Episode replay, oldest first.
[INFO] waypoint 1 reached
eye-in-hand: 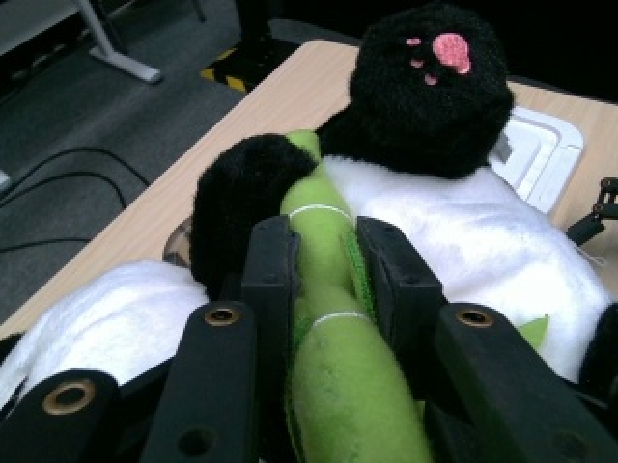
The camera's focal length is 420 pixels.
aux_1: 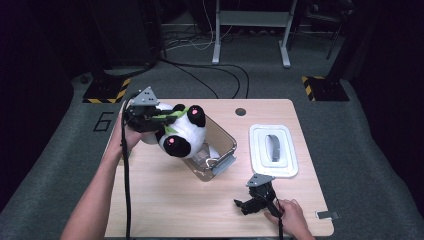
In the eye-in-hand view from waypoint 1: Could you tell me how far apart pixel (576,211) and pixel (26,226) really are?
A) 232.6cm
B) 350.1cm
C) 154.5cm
C) 154.5cm
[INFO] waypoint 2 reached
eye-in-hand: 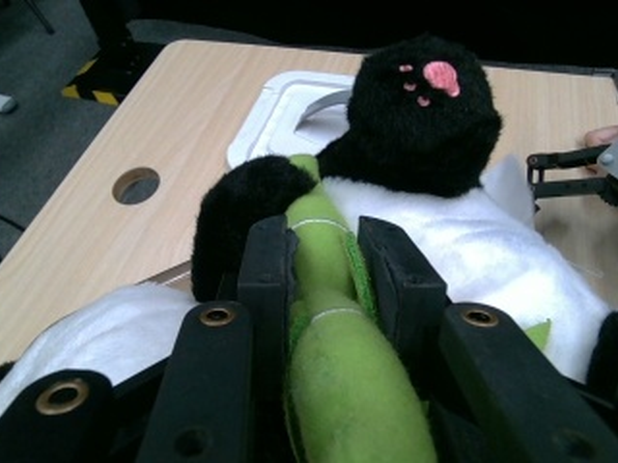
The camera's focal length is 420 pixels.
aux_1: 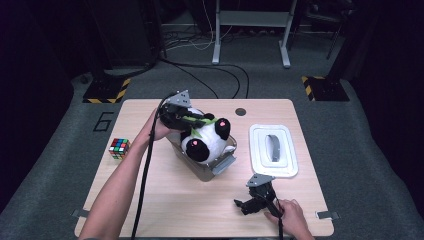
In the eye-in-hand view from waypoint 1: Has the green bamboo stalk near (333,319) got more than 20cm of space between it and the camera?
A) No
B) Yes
A) No
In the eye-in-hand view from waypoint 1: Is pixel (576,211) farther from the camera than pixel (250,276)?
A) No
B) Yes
B) Yes
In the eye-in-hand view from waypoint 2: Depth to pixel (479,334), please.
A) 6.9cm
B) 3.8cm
A) 6.9cm
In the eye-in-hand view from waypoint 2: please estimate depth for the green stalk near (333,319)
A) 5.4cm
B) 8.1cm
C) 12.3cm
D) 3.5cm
B) 8.1cm
